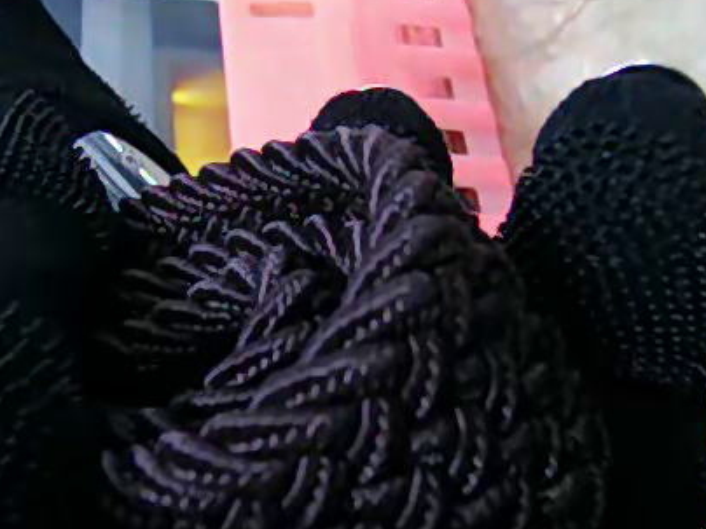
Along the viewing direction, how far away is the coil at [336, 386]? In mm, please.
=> That's 78 mm.
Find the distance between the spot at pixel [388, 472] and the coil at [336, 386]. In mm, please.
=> My estimate is 8 mm.
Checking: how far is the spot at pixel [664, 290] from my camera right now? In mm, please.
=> The spot at pixel [664, 290] sits about 95 mm away.
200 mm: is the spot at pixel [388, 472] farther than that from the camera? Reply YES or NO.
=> NO
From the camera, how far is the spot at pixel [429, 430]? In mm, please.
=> 77 mm from the camera.
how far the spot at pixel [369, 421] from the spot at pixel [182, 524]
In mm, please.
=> My estimate is 17 mm.
